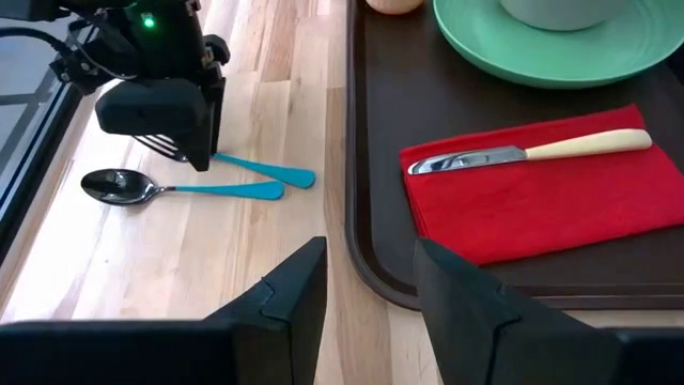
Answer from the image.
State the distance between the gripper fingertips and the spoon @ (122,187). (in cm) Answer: 32 cm.
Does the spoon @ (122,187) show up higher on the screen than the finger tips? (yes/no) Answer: Yes.
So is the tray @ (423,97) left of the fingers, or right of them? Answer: Right.
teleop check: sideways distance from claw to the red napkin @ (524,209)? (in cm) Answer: Right by 14 cm.
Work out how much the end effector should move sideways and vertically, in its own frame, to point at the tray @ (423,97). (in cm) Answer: Right by 7 cm / up by 3 cm.
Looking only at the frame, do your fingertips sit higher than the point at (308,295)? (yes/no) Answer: Yes.
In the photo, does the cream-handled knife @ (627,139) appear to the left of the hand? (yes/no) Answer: No.
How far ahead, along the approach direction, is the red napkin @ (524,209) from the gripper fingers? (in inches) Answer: 7 in.
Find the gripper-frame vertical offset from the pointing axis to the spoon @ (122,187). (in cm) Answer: Down by 5 cm.
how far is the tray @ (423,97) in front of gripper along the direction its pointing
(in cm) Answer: 29 cm.
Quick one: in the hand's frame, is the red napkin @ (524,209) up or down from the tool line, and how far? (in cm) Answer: Down by 5 cm.
